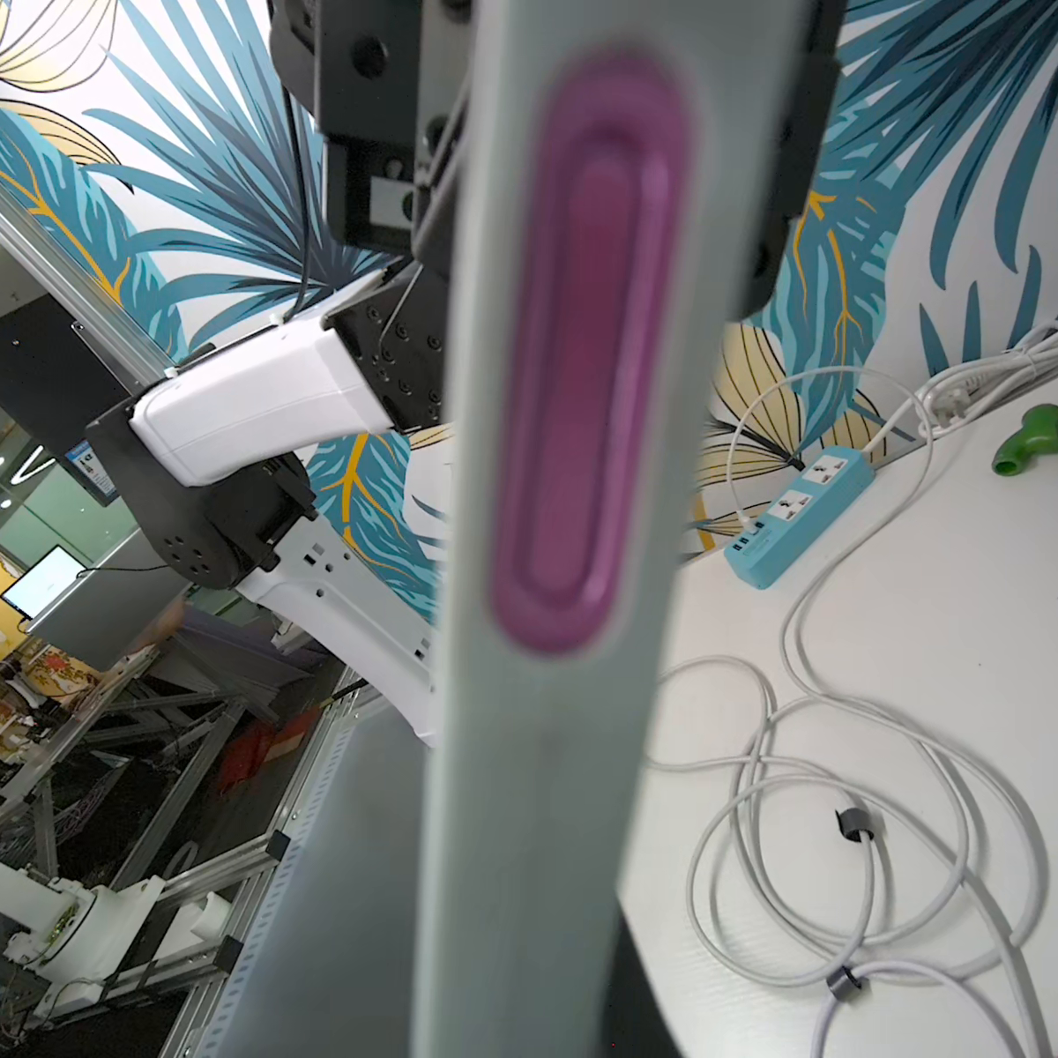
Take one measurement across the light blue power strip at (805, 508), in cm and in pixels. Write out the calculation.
True size ≈ 16.4 cm
Edge pixels: (739, 575), (861, 453)
Size in pixels = √((861 - 739)² + (575 - 453)²) = 173 px
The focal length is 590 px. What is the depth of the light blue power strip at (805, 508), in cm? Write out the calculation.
Distance = focal length · true size / size in pixels = 590 · 16.4 / 173 = 55.9 cm
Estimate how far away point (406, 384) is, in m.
0.273
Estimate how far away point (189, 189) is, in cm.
60.8
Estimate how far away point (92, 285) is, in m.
0.678
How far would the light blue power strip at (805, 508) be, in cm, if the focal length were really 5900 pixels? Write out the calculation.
Distance = focal length · true size / size in pixels = 5900 · 16.4 / 173 = 559.3 cm
